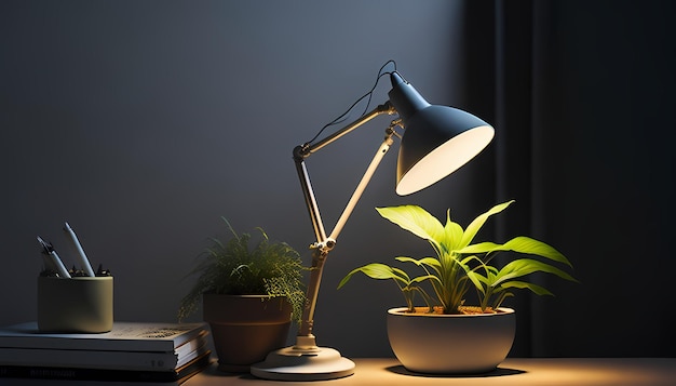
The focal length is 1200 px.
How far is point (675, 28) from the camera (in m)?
1.969
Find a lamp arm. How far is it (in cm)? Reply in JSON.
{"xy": [318, 223], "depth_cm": 178.8}
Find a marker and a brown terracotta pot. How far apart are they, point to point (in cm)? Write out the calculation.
Marker: at (79, 251), depth ≈ 177.0 cm
Brown terracotta pot: at (246, 328), depth ≈ 175.8 cm
Difference in the image plane ≈ 27.2 cm
Depth difference = 177.0 - 175.8 = 1.2 cm
Distance = √(difference in the image plane² + depth difference²) = √(27.2² + 1.2²) = 27.2 cm
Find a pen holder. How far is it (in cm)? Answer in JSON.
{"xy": [75, 304], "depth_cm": 172.7}
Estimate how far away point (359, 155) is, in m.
2.026
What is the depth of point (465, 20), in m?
2.031
